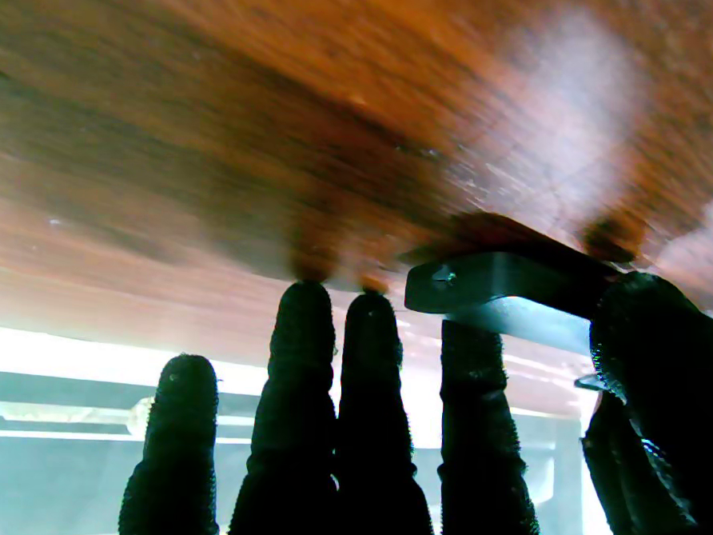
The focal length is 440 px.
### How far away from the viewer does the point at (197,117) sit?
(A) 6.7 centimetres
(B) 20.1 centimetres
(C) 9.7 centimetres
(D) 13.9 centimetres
A

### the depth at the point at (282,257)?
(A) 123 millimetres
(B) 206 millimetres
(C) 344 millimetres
A

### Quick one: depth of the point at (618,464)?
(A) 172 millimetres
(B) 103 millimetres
A

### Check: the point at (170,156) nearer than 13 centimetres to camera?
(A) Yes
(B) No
A

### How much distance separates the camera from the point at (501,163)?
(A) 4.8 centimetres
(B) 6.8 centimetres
B

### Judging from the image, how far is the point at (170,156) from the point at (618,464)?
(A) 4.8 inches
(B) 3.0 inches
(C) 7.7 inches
C

